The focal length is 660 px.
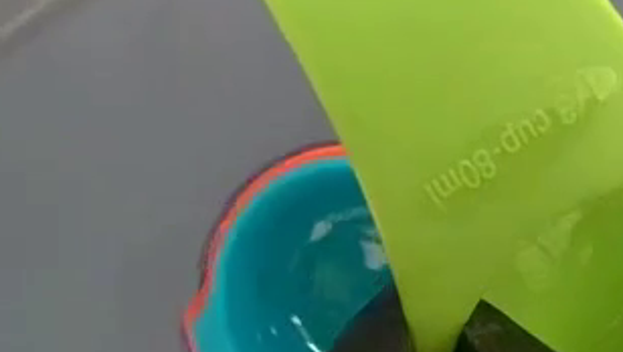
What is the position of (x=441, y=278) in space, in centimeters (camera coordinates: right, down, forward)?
(1.8, 1.4, 9.0)

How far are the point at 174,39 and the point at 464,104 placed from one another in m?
0.172

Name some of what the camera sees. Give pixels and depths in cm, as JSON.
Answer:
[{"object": "teal cup", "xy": [312, 294], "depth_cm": 19.0}]

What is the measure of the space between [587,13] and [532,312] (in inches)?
1.92

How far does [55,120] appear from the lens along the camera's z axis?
0.256 m

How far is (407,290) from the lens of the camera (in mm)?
89

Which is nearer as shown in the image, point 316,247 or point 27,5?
point 316,247

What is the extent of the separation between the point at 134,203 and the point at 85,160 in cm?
2.5

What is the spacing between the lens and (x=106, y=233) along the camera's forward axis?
246mm

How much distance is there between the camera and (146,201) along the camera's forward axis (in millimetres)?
243

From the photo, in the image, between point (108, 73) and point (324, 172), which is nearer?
point (324, 172)

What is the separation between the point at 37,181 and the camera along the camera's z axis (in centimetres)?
25.6

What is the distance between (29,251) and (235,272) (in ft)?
0.374

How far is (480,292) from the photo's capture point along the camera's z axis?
0.089 meters

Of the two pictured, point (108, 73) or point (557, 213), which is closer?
point (557, 213)

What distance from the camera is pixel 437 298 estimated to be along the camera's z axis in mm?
89

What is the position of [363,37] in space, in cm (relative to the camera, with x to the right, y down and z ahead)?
(0.8, -2.0, 9.7)

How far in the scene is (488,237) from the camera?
9.0 cm
